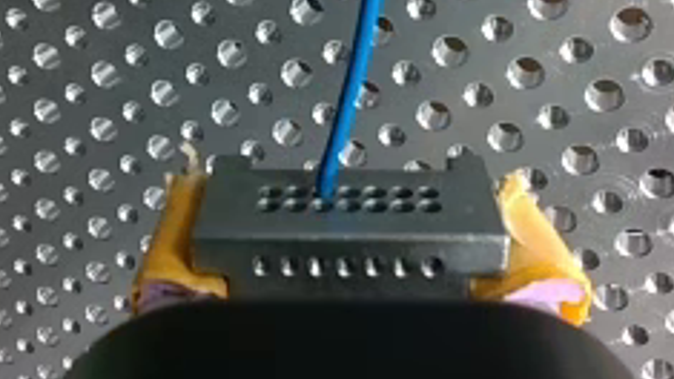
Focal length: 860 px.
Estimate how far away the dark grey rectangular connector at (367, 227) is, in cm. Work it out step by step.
Physical size ≈ 4.2 cm
Edge pixels: (193, 229), (503, 226)
Size in pixels = sqrt((503 - 193)^2 + (229 - 226)^2) = 310 px
Distance = focal length * physical size / size in pixels = 860 * 4.2 / 310 = 11.7 cm
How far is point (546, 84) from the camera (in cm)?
22.3
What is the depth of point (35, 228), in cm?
30.4
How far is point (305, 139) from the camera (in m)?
0.25
